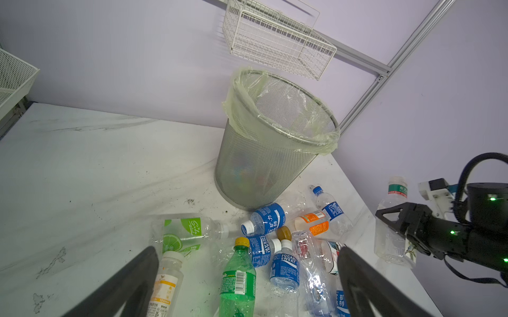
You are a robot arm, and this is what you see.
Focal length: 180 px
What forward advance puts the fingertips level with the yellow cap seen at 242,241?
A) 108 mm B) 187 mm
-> B)
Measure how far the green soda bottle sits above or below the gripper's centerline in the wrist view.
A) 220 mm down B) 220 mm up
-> A)
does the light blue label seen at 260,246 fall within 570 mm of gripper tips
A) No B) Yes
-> B)
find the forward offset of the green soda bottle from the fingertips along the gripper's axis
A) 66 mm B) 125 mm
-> B)
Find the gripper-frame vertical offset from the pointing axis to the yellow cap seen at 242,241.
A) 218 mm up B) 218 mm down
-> B)
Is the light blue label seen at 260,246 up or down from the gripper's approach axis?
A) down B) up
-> A)
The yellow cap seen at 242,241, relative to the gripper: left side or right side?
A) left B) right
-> A)
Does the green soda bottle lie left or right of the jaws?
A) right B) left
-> B)
